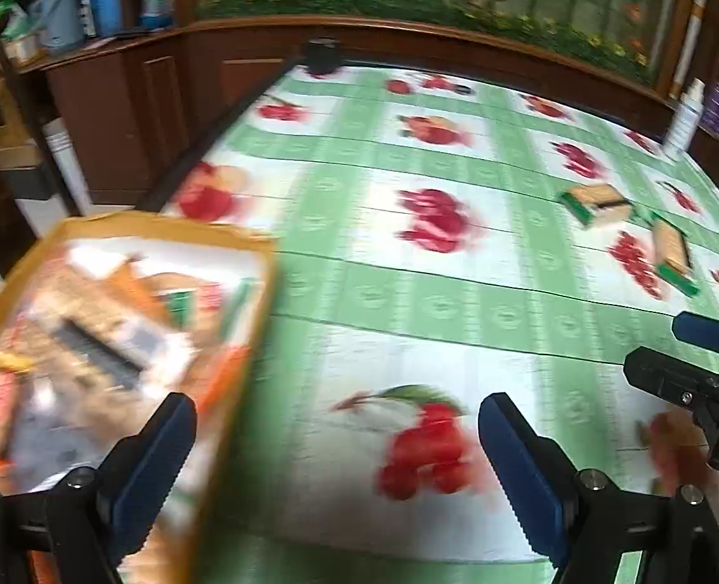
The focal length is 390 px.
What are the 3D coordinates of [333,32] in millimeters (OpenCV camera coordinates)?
(-73, -838, 1064)

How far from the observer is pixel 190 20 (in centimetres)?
104.8

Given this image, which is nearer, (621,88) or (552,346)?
(552,346)

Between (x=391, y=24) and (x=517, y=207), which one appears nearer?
(x=517, y=207)

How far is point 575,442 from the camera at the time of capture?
201 millimetres

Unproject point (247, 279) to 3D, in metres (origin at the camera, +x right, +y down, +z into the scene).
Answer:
(-0.071, -0.008, 0.242)

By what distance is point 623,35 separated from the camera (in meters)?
0.957

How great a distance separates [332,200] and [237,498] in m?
0.250

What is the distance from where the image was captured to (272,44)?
1103 mm

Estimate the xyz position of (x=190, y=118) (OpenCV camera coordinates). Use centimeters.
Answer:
(-64.7, -67.9, 131.1)

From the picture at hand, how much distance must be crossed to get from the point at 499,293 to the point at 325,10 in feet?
3.984

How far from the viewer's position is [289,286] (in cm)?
26.7

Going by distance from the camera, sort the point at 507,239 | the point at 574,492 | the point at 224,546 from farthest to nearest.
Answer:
the point at 507,239 > the point at 224,546 > the point at 574,492

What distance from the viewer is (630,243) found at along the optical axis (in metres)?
0.335

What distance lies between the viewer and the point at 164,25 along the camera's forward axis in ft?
3.432

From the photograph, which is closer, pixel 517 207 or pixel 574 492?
pixel 574 492

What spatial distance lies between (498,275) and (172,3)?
1.431 metres

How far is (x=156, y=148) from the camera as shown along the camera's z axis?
130.6cm

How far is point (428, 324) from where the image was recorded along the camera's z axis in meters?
0.255

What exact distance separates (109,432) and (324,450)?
0.108 m

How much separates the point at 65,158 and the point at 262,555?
1.923m

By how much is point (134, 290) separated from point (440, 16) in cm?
131.5

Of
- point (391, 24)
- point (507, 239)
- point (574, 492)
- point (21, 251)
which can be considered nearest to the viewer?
point (574, 492)
